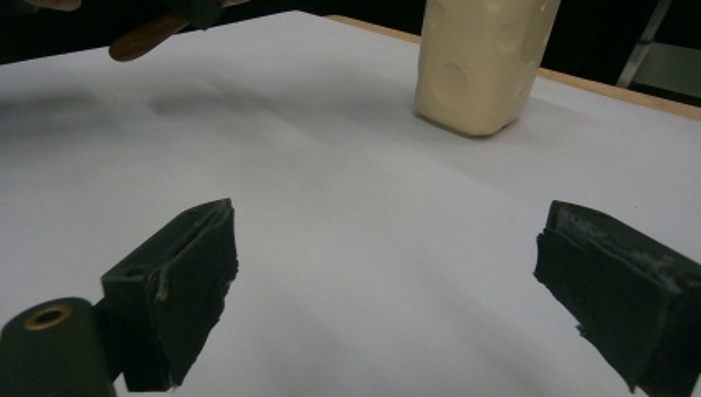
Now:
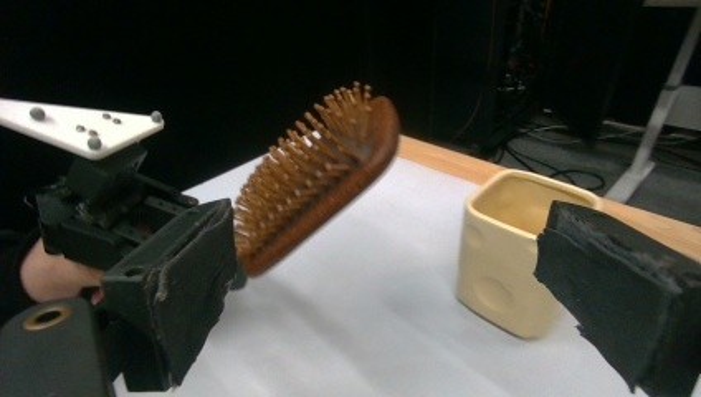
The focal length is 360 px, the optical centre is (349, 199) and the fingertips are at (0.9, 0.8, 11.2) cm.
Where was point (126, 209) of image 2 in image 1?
out of view
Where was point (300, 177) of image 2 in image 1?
out of view
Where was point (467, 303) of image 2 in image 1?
[421, 110]
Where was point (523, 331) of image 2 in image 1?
[473, 125]
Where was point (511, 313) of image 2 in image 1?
[464, 102]
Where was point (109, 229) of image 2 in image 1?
out of view
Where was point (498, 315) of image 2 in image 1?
[450, 111]
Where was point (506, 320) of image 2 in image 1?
[458, 115]
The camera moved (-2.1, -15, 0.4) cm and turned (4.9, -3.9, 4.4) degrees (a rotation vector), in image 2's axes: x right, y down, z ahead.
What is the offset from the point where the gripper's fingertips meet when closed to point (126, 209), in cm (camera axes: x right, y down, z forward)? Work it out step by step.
In image 1: out of view, so can't triangulate
Depth ~ 24.0 cm
Right of the camera = (x - centre x) * depth / focal length = (126 - 349) * 24.0 / 360 = -14.9 cm
Down from the camera = (y - centre y) * depth / focal length = (209 - 199) * 24.0 / 360 = 0.7 cm
Offset = (right, down, depth) - fingertips = (-14.9, 0.7, 24.0) - (0.9, 0.8, 11.2) = (-15.8, -0.1, 12.8) cm
Would the fingertips close on that exact spot? no
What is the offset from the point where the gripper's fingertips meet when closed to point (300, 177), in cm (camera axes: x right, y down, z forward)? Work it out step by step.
In image 1: out of view, so can't triangulate
Depth ~ 18.8 cm
Right of the camera = (x - centre x) * depth / focal length = (300 - 349) * 18.8 / 360 = -2.6 cm
Down from the camera = (y - centre y) * depth / focal length = (177 - 199) * 18.8 / 360 = -1.1 cm
Offset = (right, down, depth) - fingertips = (-2.6, -1.1, 18.8) - (0.9, 0.8, 11.2) = (-3.5, -1.9, 7.6) cm
Would the fingertips close on that exact spot? no
